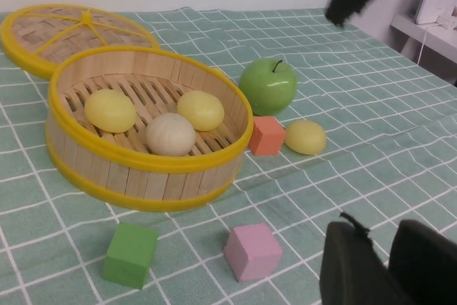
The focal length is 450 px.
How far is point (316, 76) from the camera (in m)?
0.810
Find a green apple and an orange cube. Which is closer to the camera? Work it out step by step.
Green apple: pixel (267, 84), depth ~ 60.0 cm
Orange cube: pixel (269, 133), depth ~ 53.8 cm
Compare the depths: 53.8 < 60.0
Answer: orange cube
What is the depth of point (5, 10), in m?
0.704
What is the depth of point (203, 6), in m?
0.922
